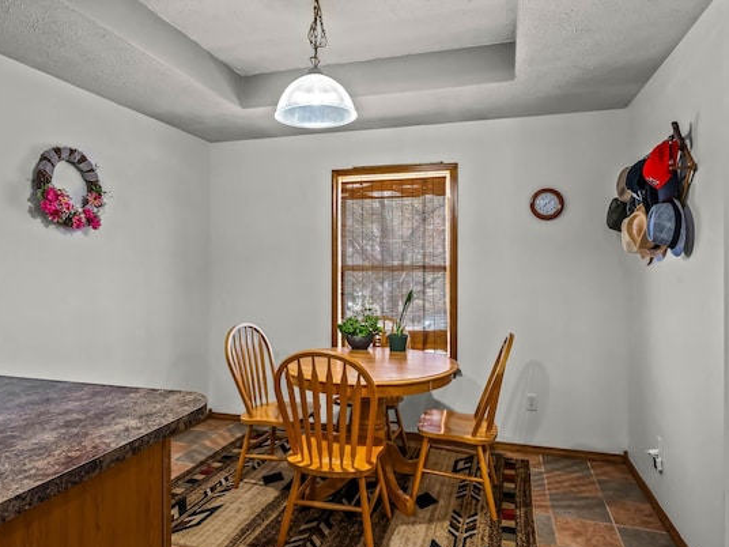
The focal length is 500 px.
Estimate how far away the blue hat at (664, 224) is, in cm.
224.6
